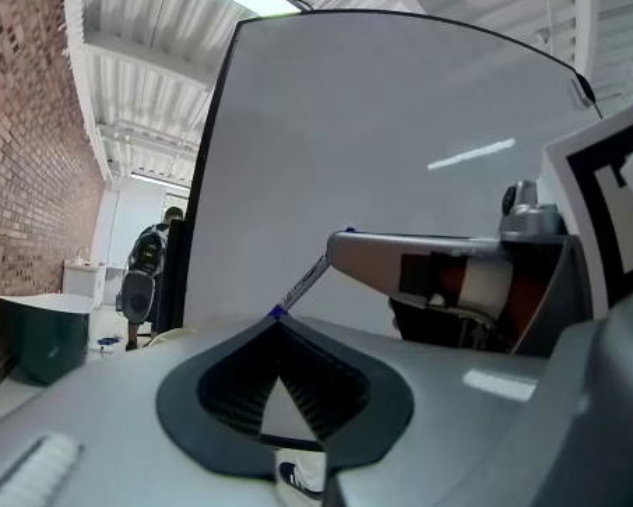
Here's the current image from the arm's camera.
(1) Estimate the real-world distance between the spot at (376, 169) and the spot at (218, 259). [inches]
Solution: It's about 11 in.
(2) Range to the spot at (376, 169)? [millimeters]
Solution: Depth: 296 mm.
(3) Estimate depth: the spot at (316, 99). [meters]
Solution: Maybe 0.31 m.
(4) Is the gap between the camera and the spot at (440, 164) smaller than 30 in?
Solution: Yes.
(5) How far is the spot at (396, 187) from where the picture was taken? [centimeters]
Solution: That's 29 cm.
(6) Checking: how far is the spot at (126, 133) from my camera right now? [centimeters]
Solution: About 193 cm.
